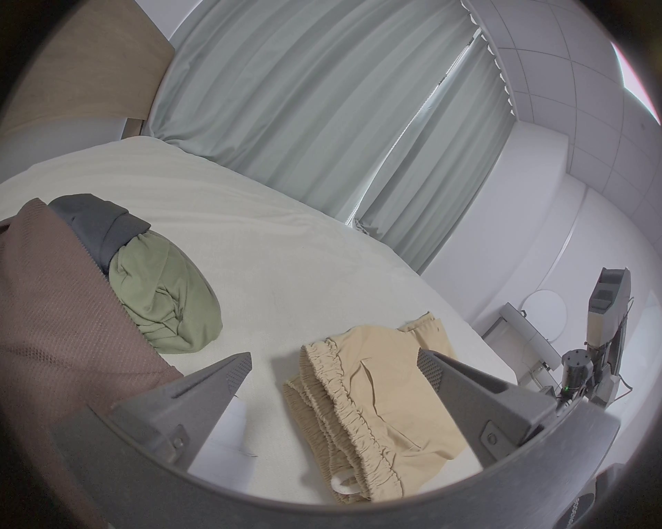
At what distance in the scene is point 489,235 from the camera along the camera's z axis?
1.59 meters

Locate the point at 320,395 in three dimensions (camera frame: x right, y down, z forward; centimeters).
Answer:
(-0.9, 11.2, 13.2)

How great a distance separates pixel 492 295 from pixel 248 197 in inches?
96.31

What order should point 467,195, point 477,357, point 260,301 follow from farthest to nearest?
point 467,195, point 477,357, point 260,301

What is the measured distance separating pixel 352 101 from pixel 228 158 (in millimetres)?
785

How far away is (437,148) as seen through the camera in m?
1.17

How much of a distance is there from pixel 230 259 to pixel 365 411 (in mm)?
273

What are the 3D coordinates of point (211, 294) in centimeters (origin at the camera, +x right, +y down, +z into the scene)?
(-12.4, 3.1, 16.3)

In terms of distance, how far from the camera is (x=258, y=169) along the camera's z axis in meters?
0.91

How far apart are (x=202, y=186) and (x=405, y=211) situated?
5.125ft

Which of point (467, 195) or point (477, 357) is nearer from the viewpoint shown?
point (477, 357)

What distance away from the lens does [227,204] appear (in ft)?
1.38

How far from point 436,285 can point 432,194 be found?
106.4cm

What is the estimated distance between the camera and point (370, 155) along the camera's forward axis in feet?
3.58

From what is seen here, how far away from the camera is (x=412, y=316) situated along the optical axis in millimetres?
487

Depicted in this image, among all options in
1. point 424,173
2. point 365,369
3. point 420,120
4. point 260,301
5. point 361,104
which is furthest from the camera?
point 424,173

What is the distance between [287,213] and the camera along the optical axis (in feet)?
2.21

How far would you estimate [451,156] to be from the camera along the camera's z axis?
1295 millimetres

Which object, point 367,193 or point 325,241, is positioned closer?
point 325,241

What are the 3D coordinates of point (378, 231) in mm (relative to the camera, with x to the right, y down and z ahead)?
(418, -291, 1534)

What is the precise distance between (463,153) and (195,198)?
2094mm

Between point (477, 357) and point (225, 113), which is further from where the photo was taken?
point (225, 113)

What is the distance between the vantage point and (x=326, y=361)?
0.15 metres
